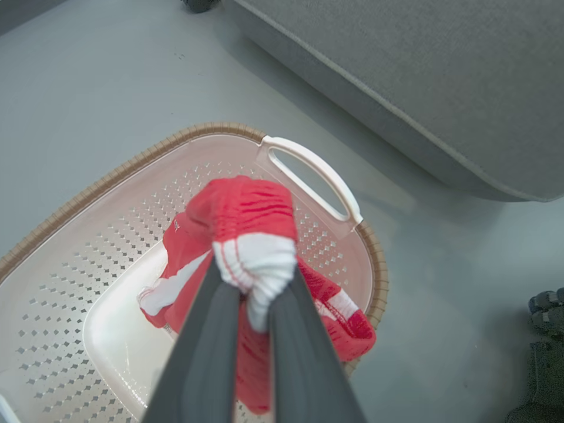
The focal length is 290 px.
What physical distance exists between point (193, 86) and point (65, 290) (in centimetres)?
35.6

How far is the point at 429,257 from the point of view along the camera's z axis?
0.430 metres

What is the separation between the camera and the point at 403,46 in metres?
0.305

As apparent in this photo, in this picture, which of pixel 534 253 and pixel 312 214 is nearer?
pixel 312 214

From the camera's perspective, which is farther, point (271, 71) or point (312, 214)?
point (271, 71)

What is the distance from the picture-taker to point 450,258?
1.428 feet

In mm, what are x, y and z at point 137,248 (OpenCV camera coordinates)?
(-159, 41, 302)

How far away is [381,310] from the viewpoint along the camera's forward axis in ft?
0.779

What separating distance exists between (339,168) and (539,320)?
327 millimetres

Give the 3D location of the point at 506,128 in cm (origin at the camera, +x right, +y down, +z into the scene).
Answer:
(22.2, -8.2, 30.4)

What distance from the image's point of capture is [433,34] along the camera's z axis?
28.0 cm

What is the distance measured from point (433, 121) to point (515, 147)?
8.2 cm

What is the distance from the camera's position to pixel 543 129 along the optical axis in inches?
11.24

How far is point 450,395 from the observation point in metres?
0.371

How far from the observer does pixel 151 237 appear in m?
0.312

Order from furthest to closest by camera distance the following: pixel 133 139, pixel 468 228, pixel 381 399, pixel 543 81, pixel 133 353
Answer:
pixel 468 228
pixel 133 139
pixel 381 399
pixel 133 353
pixel 543 81

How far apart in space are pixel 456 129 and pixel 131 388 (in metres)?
0.451
